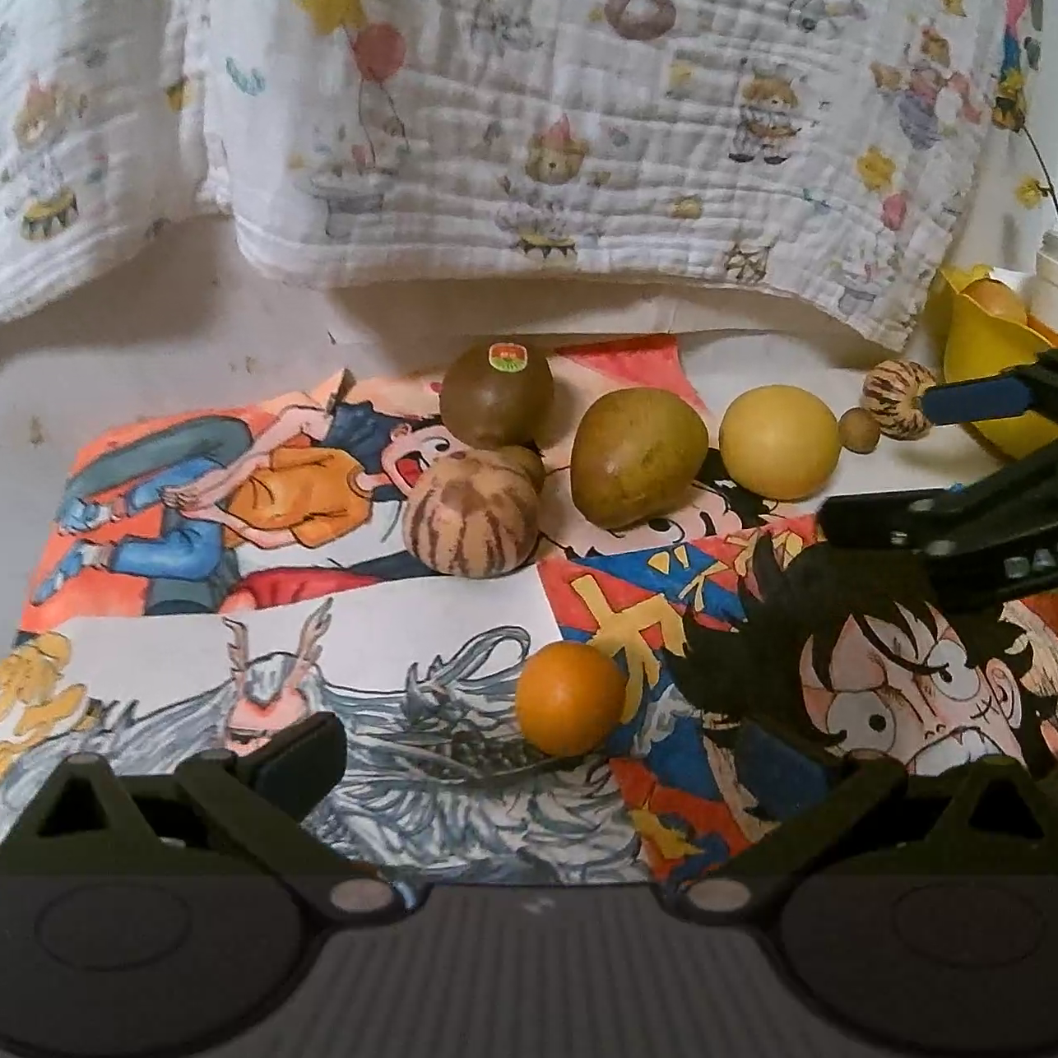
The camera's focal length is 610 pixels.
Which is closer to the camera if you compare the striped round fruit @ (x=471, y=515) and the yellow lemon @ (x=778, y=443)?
The striped round fruit
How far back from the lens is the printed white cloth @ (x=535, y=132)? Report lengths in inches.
8.9 inches
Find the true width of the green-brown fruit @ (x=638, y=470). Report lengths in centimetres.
5.4 centimetres
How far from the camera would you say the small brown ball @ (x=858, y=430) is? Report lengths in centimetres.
31.5 centimetres
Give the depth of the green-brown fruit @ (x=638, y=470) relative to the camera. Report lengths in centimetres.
23.8 centimetres
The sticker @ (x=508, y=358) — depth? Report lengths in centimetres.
27.6 centimetres
